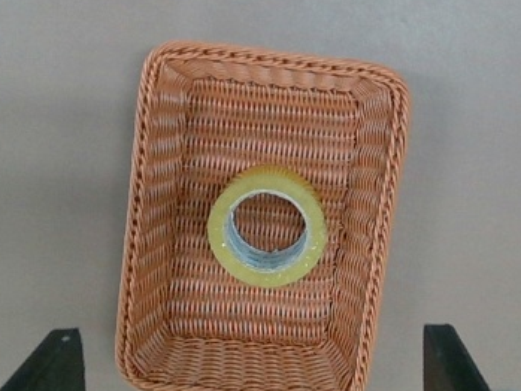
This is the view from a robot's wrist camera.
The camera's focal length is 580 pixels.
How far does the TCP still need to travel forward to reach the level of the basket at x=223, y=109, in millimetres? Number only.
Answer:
416
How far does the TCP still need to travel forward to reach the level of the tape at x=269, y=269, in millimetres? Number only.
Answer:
379
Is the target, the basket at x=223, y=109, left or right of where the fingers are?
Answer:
left
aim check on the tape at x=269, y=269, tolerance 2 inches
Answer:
no
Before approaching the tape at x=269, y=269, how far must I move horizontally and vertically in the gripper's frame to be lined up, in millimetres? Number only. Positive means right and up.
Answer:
-7, -122
